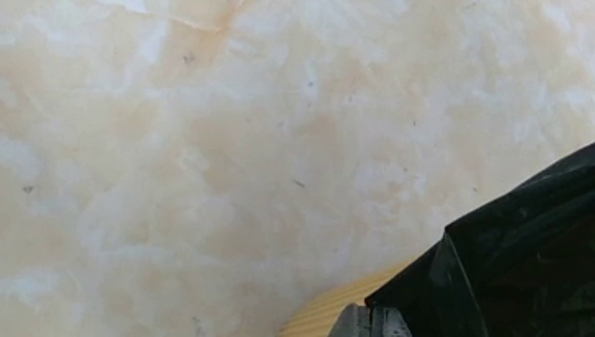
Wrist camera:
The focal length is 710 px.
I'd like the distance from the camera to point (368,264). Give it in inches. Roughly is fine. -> about 15 in
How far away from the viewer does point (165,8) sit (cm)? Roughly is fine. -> about 37 cm
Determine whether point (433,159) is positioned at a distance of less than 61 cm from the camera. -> yes
